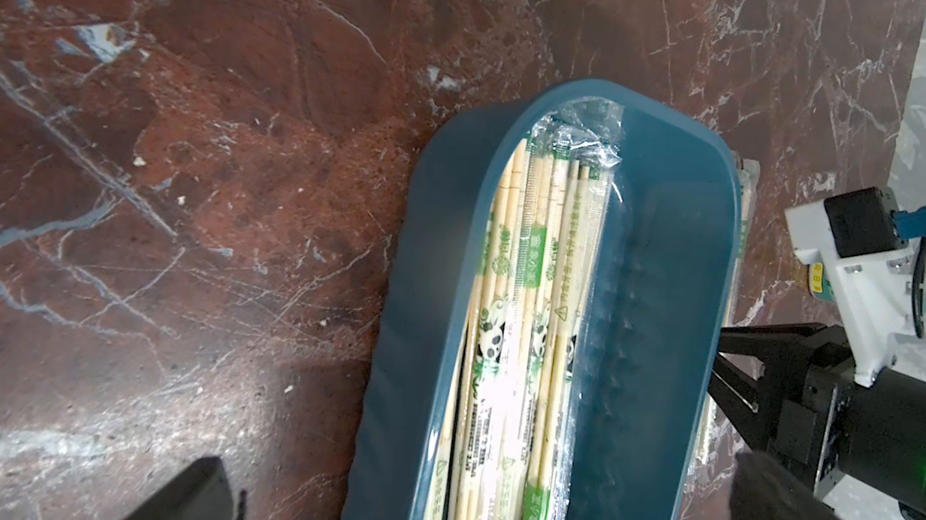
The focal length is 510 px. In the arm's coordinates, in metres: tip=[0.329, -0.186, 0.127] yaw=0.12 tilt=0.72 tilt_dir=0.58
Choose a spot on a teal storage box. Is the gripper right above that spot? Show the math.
Teal storage box: pixel (674, 221)
Where the gripper would land: (285, 298)
Offset right in the image: about 0.186 m
Offset up in the image: about 0.009 m
Image right, in the arm's axes = (cos(yaw), sin(yaw)) = (cos(0.12), sin(0.12)) = (0.993, 0.120)
Image up, in the arm's axes = (-sin(yaw), cos(yaw)) = (-0.120, 0.993)
Move = offset right * image right + offset up * image up = 0.186 * (0.993, 0.120) + 0.009 * (-0.120, 0.993) = (0.184, 0.031) m
New position = tip + move = (0.329, -0.186) + (0.184, 0.031) = (0.513, -0.155) m
Distance to move = sqrt(0.184^2 + 0.031^2) = 0.187 m
Lined up (within 0.02 m)? 0.187 >= 0.02, so no
